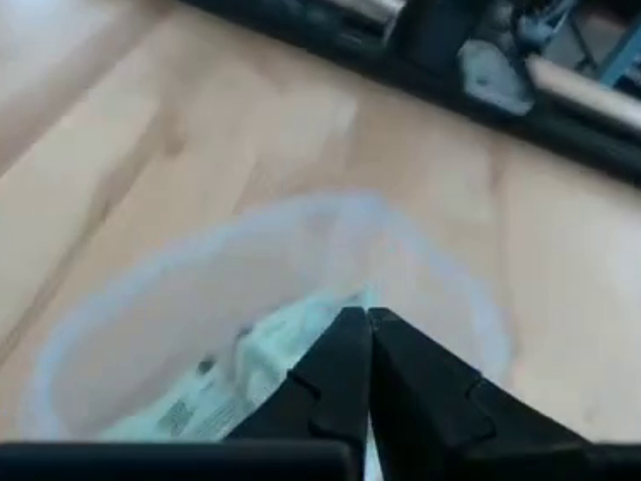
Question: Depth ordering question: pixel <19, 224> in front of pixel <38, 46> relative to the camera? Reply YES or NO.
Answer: YES

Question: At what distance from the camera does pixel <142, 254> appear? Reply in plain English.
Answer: Roughly 21.9 centimeters.

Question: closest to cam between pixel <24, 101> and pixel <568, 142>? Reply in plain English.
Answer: Looks like pixel <24, 101>.

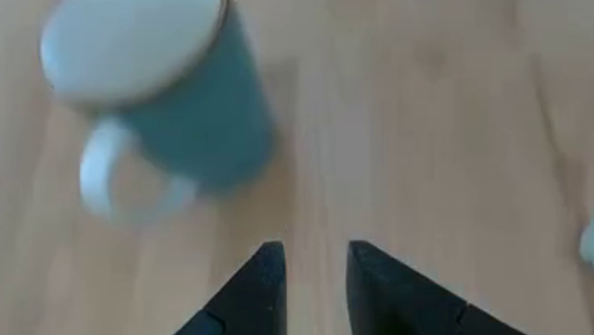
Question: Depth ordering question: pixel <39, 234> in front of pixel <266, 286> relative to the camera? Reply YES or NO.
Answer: NO

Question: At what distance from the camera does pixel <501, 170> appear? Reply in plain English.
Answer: Roughly 28.3 centimeters.

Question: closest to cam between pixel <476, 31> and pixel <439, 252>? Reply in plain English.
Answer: Looks like pixel <439, 252>.

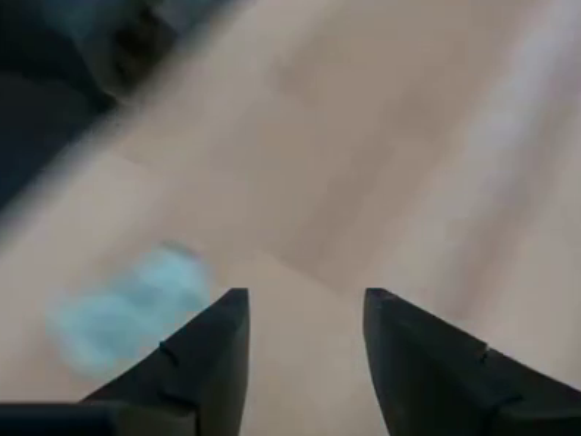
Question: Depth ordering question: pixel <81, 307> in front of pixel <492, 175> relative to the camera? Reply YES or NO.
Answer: YES

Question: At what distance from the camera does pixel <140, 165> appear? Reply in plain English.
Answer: Roughly 21.1 centimeters.

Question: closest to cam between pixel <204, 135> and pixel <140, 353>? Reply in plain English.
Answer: Looks like pixel <140, 353>.

